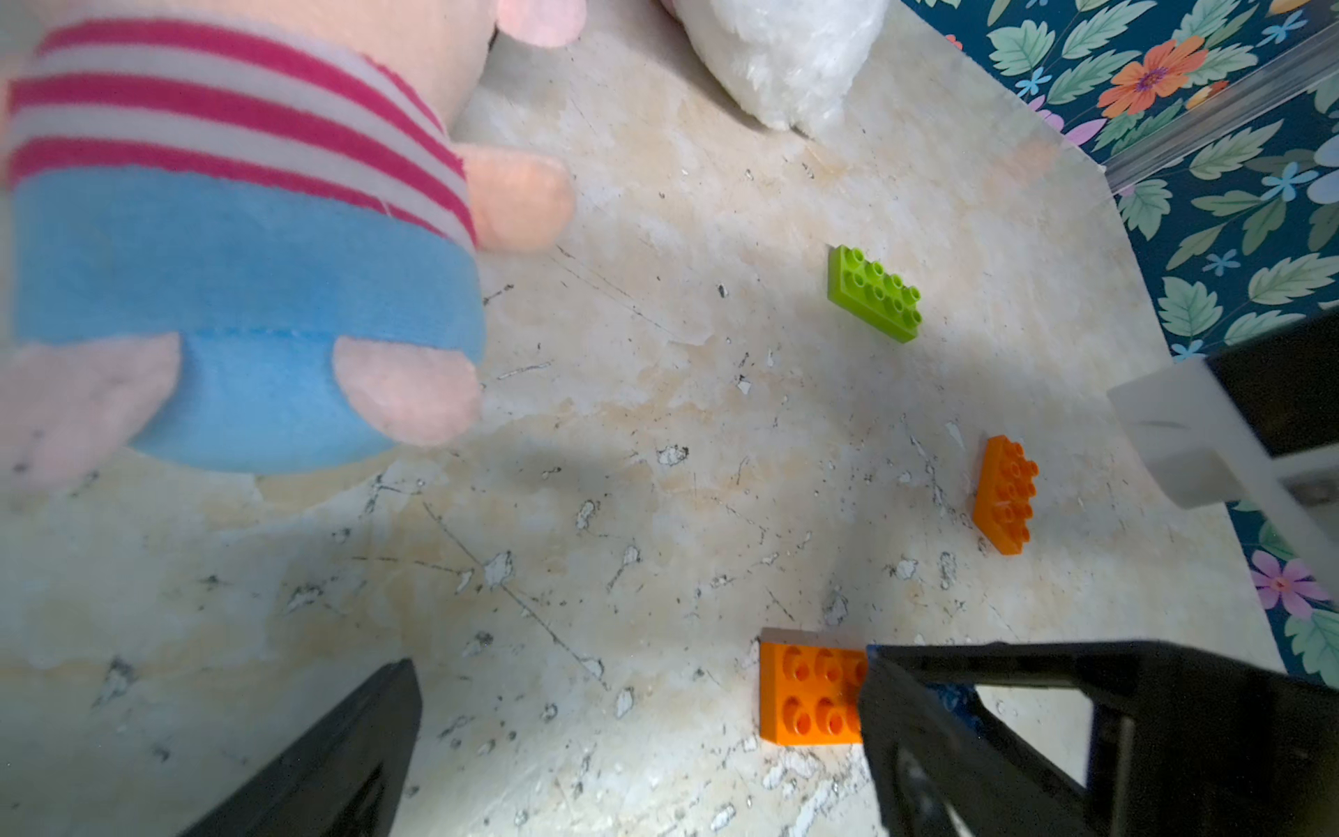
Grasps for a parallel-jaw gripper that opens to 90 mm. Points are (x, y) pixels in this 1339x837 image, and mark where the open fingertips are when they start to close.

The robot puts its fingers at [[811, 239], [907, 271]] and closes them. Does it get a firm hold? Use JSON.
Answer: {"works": false, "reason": "slips"}

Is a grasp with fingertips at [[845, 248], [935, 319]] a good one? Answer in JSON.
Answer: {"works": false, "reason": "slips"}

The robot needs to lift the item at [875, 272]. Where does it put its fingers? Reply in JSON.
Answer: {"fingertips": [[872, 353], [879, 258]]}

